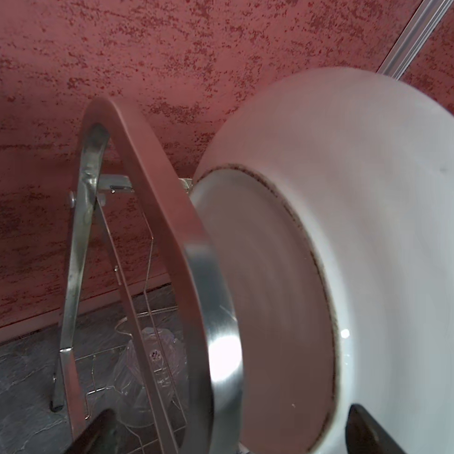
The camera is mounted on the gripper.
1. I need the offset from my fingertips to the dish rack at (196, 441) along my own left/right, up/down and forward/back axes. Reply in plain English.
Roughly 1.0 centimeters to the left, 0.4 centimeters down and 0.1 centimeters back.
